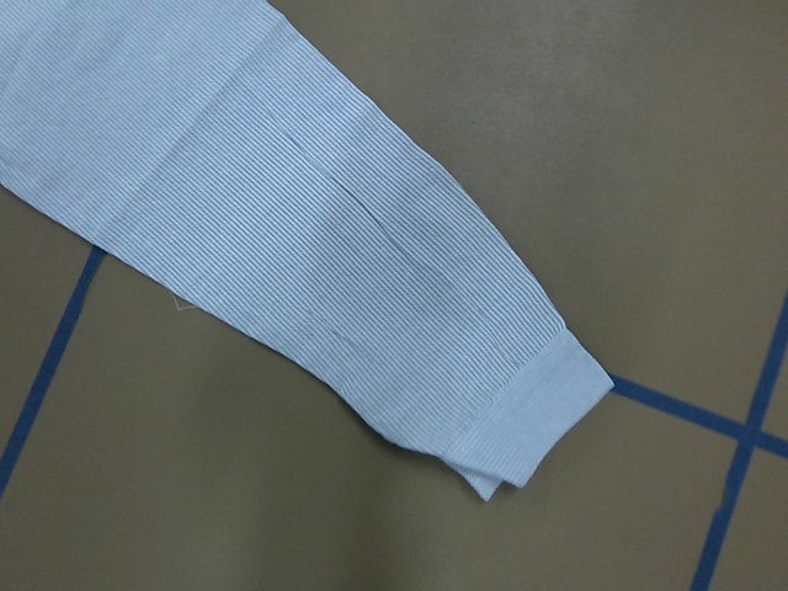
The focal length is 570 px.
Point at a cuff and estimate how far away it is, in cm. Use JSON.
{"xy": [559, 387], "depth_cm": 33.3}
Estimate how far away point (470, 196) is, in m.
0.347
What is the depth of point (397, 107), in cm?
35.3
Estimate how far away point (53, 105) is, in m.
0.356
